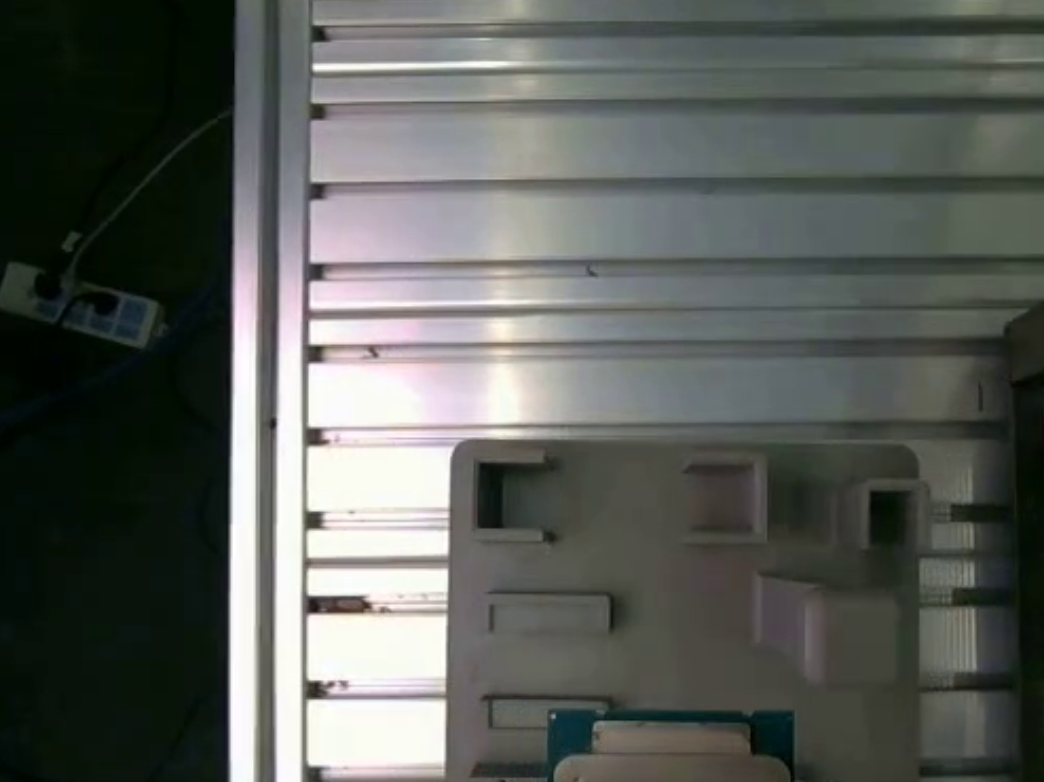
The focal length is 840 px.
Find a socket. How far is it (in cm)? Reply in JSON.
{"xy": [132, 322], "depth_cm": 120.6}
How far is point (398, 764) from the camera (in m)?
0.39
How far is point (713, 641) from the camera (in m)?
0.39
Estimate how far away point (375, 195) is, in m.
0.40
